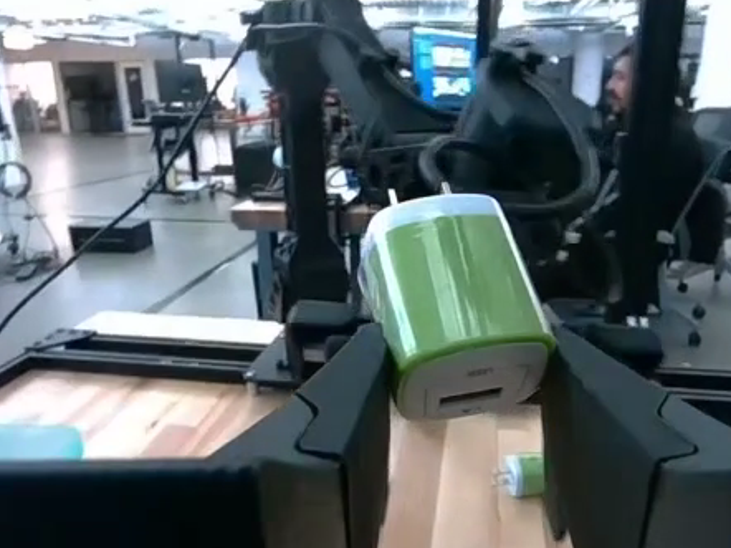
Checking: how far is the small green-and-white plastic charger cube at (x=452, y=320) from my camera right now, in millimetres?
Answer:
91 mm
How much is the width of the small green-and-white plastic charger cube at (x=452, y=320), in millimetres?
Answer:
28 mm
